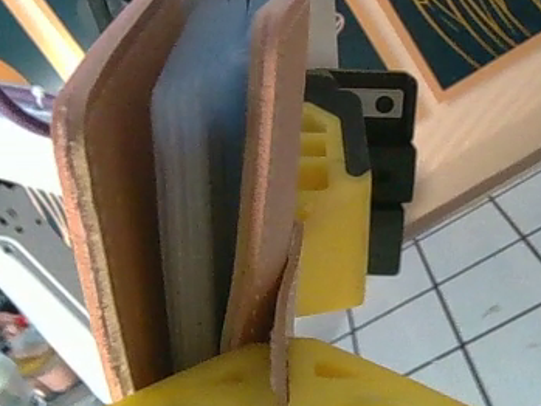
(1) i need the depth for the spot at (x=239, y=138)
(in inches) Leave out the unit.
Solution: 2.9
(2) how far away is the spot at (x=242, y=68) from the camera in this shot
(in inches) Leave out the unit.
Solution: 2.8
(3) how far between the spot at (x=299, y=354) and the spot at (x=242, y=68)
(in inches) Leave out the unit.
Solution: 1.6
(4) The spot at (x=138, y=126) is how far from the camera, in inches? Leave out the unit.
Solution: 2.9
